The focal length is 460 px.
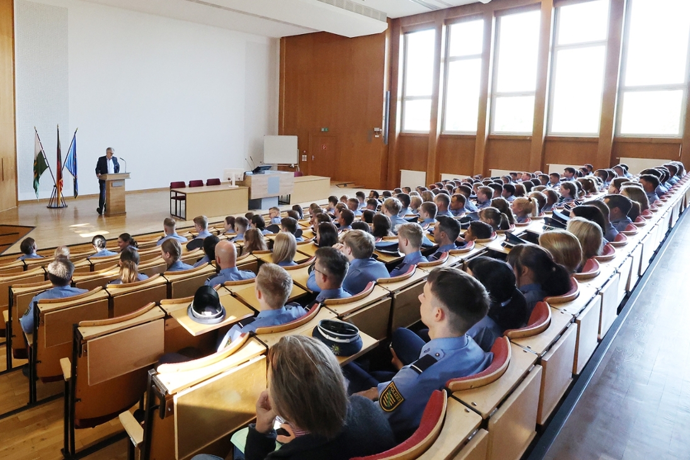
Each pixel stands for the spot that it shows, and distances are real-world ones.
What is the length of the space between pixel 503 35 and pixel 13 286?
466 inches

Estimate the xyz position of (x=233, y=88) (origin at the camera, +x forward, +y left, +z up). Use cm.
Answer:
(1397, 336, 427)

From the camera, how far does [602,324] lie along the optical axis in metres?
2.75

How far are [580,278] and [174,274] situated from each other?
2849 mm

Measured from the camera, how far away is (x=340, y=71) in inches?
558

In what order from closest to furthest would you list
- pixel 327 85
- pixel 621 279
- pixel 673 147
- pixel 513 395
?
pixel 513 395 → pixel 621 279 → pixel 673 147 → pixel 327 85

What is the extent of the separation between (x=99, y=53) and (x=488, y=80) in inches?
376

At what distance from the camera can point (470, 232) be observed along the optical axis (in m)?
4.07

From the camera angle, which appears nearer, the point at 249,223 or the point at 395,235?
the point at 395,235

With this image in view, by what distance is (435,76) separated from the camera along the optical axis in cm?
1268

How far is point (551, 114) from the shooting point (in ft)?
37.1

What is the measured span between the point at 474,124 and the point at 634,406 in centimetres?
1109

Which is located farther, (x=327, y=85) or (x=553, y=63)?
(x=327, y=85)

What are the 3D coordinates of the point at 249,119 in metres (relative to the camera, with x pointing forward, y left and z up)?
(14.62, 3.00, 3.49)

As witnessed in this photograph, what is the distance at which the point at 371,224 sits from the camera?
5.34m

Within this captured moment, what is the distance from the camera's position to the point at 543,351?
1919 mm

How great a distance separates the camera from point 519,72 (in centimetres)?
1162

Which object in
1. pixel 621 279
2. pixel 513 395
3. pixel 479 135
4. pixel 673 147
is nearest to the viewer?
pixel 513 395

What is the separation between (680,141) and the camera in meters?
9.65

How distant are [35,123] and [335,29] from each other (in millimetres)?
7732

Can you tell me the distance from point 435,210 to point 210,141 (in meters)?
10.1

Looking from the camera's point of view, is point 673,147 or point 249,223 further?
point 673,147

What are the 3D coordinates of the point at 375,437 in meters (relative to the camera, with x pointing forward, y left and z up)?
(1.37, -0.09, -0.61)
